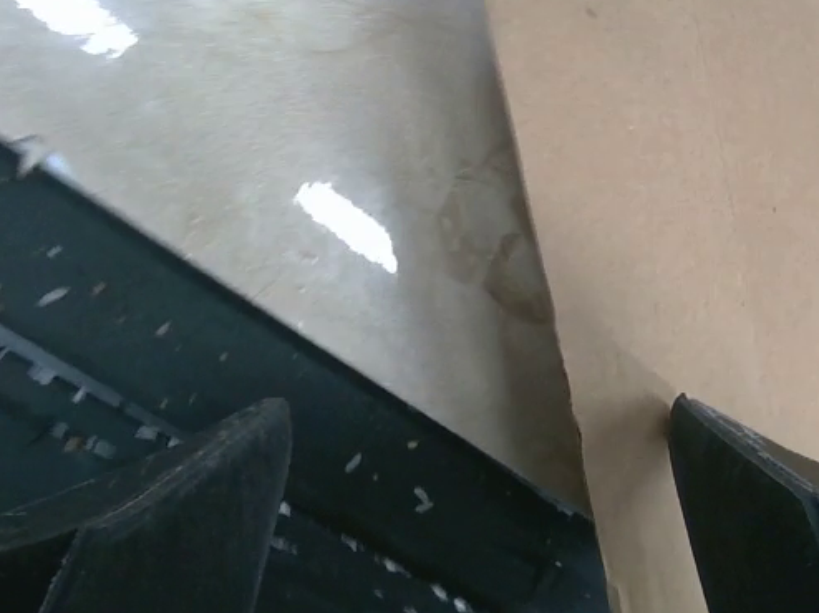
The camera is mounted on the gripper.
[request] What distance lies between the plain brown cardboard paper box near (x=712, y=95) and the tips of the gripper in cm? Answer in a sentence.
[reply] It measures 9.7 centimeters.
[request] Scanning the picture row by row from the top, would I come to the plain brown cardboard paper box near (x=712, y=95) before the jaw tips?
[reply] Yes.
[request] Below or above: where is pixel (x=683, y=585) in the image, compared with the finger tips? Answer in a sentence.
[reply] In the image, pixel (x=683, y=585) is below the finger tips.
